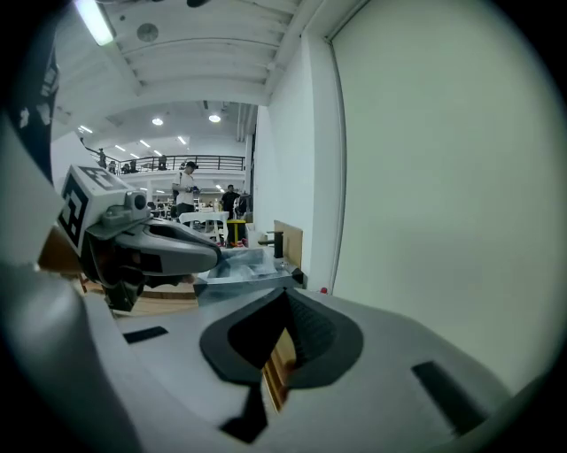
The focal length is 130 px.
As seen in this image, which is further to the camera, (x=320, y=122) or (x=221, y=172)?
(x=221, y=172)

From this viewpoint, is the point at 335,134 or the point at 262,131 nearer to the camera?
the point at 335,134

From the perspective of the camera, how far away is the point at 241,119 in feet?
15.647

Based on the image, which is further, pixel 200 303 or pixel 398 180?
pixel 200 303

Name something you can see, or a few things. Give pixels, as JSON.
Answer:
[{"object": "rack", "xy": [282, 366]}]

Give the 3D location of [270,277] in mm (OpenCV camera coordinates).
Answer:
(-63, 263, 587)

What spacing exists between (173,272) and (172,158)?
8307 millimetres

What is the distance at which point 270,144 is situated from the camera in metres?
1.492

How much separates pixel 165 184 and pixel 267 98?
6562 mm

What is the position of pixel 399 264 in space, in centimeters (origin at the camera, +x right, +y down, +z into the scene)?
(41.3, 15.5, 37.7)

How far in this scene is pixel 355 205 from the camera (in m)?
0.579

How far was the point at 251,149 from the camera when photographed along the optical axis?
598.2 cm

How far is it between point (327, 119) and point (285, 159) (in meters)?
0.462

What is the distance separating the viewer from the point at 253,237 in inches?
70.54

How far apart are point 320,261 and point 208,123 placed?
704.9 cm

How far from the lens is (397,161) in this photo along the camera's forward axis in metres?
0.377

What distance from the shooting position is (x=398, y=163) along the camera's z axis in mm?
374

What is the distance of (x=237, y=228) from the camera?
2.764m
